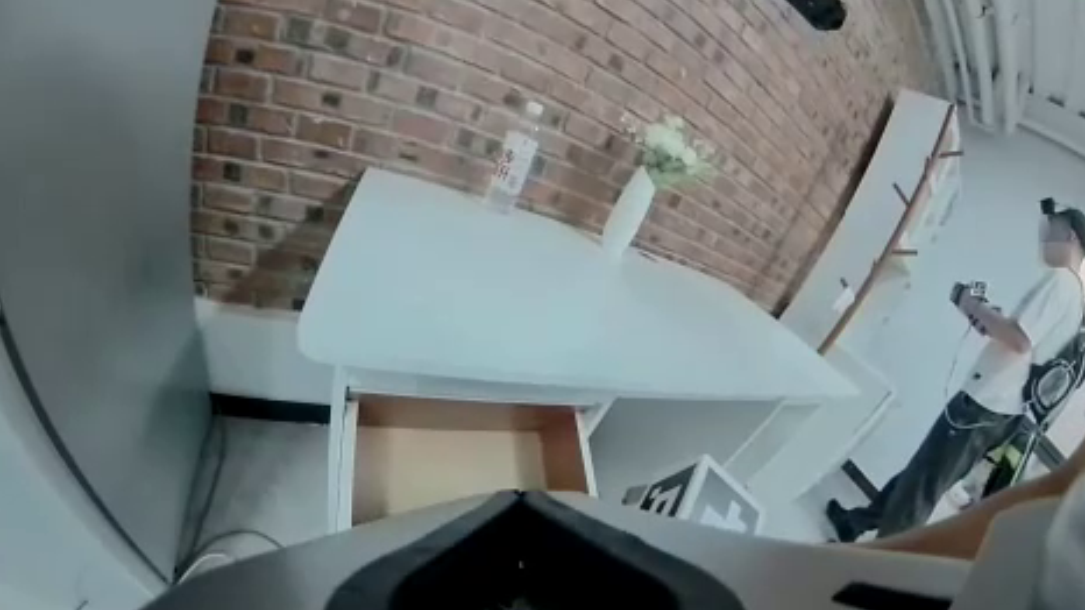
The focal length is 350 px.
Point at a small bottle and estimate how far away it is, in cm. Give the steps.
Location: (518, 152)
Opposite edges: (497, 207), (536, 102)
Apparent span = √((536 - 497)² + (207 - 102)²) = 112 px
Physical span ≈ 21.6 cm
Depth = focal length × physical span / apparent span = 350 × 21.6 / 112 = 67.5 cm
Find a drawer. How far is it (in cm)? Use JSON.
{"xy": [408, 455], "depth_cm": 42.1}
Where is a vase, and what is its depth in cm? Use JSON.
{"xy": [636, 196], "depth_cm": 73.2}
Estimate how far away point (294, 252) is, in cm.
71.5
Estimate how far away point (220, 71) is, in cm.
46.1
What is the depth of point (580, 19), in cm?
60.8
